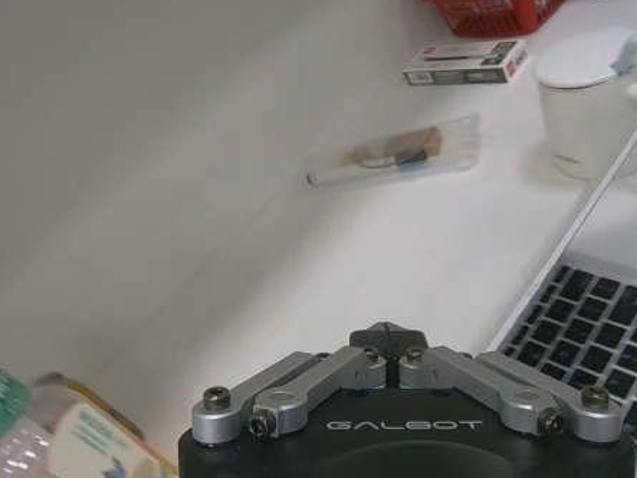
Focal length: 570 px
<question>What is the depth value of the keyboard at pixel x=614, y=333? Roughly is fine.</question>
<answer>347 millimetres</answer>
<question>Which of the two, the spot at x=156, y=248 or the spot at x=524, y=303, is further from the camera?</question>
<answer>the spot at x=156, y=248</answer>
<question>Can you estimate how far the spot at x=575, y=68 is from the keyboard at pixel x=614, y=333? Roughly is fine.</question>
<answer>200 millimetres</answer>
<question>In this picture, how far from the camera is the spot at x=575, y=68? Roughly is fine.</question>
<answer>411 millimetres</answer>
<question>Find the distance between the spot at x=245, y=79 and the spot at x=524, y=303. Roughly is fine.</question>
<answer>389 millimetres</answer>
